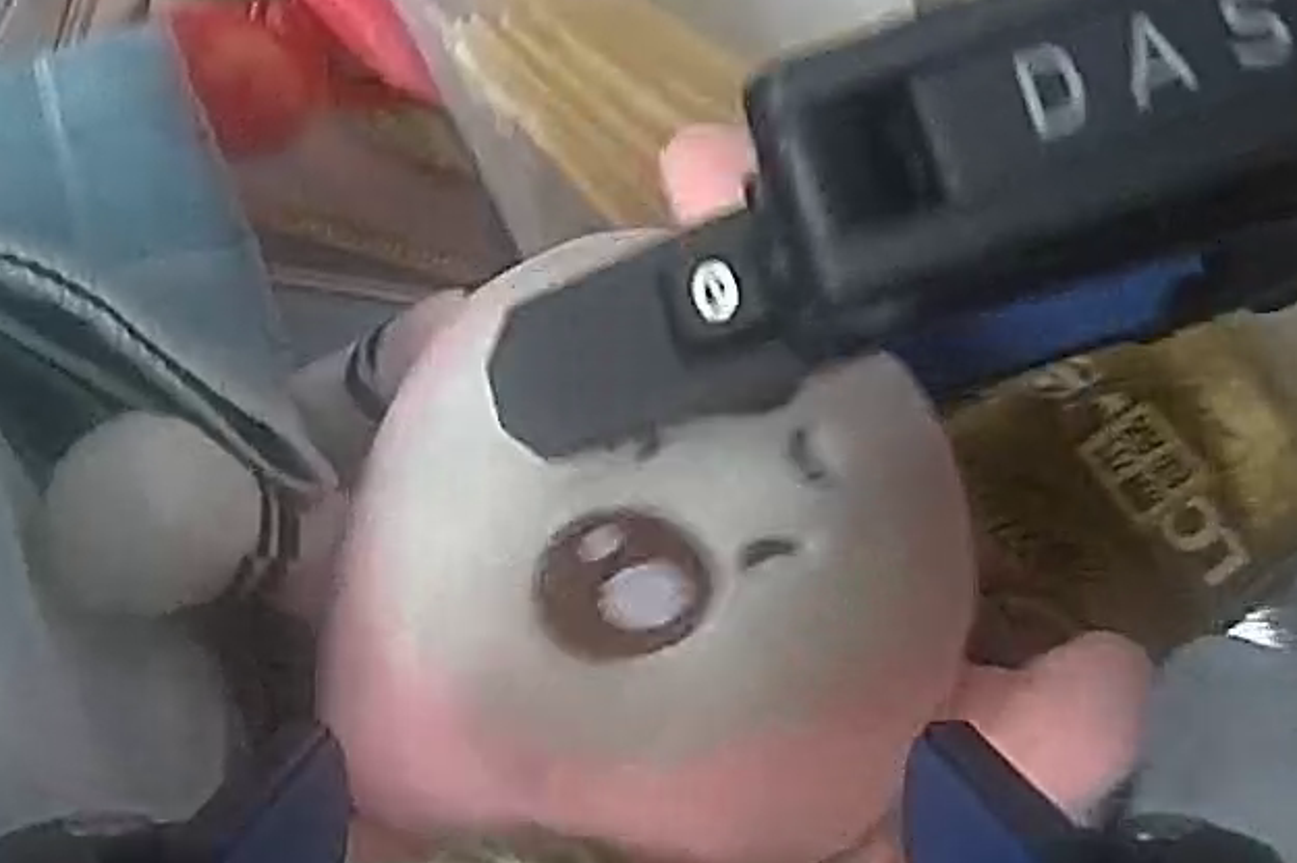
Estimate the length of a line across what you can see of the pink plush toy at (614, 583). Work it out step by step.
Physical size ≈ 8.0 cm
Edges: (318, 664), (961, 489)
Size in the image = √((961 - 318)² + (664 - 489)²) = 666 px
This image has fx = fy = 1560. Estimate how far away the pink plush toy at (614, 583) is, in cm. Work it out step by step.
Depth = focal length × physical size / size in the image = 1560 × 8.0 / 666 = 18.7 cm
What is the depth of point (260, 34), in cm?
30.0
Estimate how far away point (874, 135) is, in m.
0.118
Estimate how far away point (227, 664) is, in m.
0.191
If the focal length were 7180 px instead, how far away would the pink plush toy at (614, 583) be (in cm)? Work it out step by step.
Depth = focal length × physical size / size in the image = 7180 × 8.0 / 666 = 86.2 cm
